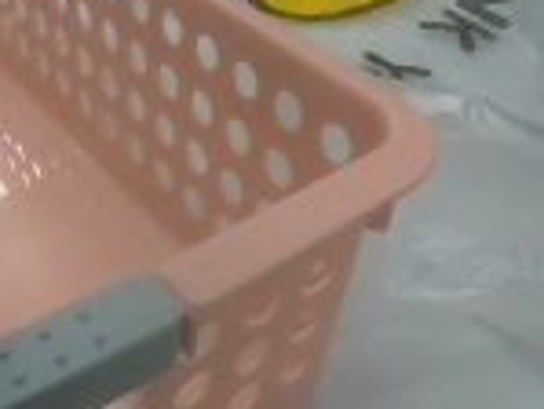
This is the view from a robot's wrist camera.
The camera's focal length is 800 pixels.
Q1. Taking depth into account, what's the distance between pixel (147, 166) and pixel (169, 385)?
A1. Roughly 4.0 inches in a straight line.

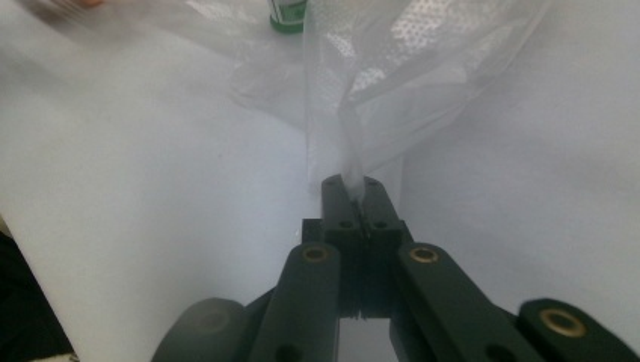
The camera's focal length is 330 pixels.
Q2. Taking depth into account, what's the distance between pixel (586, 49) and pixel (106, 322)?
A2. Roughly 11.1 inches in a straight line.

